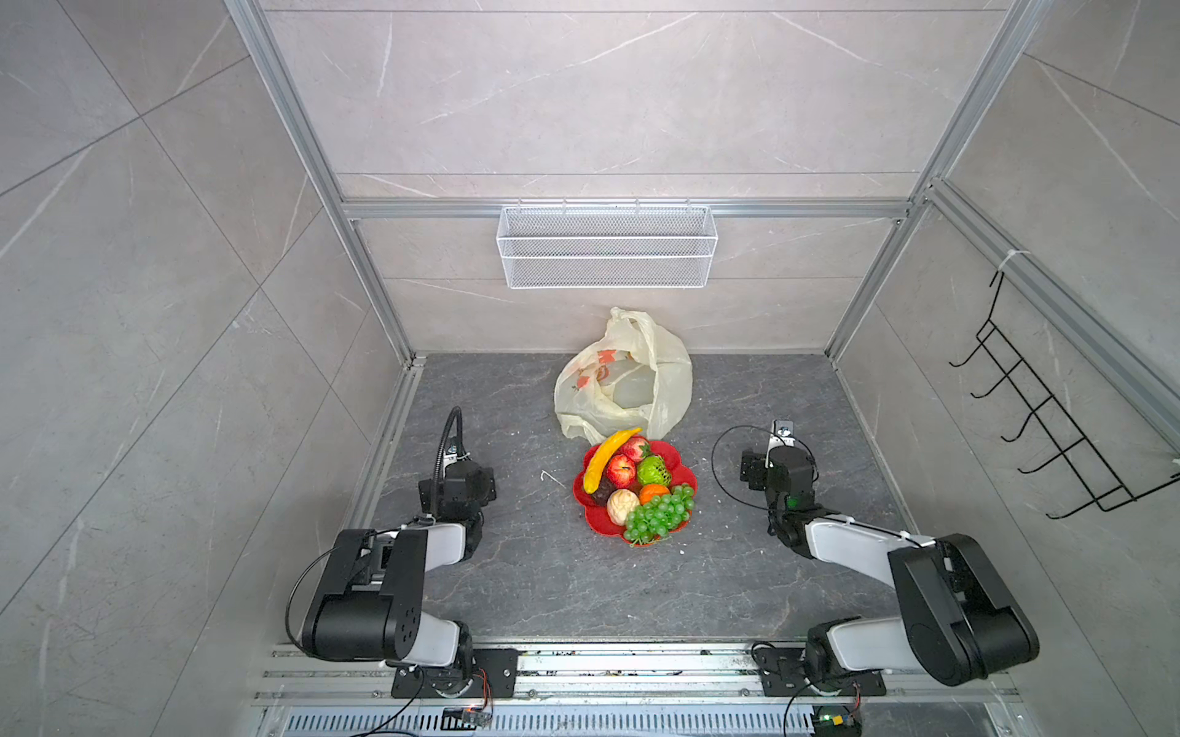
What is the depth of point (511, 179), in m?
0.899
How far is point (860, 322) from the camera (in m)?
1.151
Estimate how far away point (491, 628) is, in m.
0.799
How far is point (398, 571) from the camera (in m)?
0.466
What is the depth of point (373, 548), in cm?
51.0
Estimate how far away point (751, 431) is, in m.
1.070
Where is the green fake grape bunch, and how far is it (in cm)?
(656, 519), 82.9 cm
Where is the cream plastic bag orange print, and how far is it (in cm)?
(637, 376), 117.2 cm
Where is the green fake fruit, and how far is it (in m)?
(652, 470), 0.926 m
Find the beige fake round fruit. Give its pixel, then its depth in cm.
(619, 504), 87.5 cm
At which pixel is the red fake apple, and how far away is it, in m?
(621, 471), 0.928 m
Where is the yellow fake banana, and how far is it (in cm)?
(593, 473), 89.2 cm
